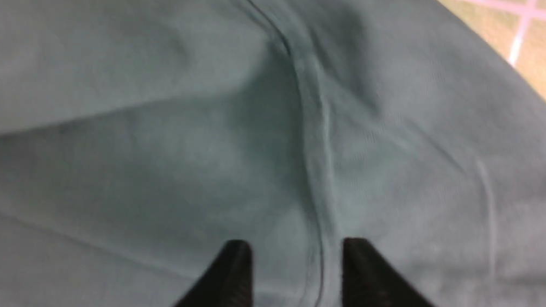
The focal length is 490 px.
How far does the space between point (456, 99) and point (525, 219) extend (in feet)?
0.143

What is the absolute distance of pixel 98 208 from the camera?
0.503 ft

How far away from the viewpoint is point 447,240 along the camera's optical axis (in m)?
0.152

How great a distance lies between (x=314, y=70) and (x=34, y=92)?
0.274ft

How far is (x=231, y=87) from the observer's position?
147 mm

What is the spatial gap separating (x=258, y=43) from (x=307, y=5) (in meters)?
0.018

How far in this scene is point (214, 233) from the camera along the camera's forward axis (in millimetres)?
152

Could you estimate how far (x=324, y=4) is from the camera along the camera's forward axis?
143mm

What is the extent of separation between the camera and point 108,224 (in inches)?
6.06

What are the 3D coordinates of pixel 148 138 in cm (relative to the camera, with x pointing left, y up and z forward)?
(3.8, 0.5, 15.0)

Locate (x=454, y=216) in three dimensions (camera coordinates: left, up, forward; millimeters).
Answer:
(-56, -19, 151)

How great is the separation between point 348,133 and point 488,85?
0.043 metres

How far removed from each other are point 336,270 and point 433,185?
4.0cm

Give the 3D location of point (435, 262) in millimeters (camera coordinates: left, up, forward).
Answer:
(-50, -34, 152)

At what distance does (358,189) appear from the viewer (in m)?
0.146

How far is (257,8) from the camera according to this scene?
14.3cm

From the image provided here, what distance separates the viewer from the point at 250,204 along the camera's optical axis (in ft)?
0.492

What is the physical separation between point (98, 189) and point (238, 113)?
49 mm
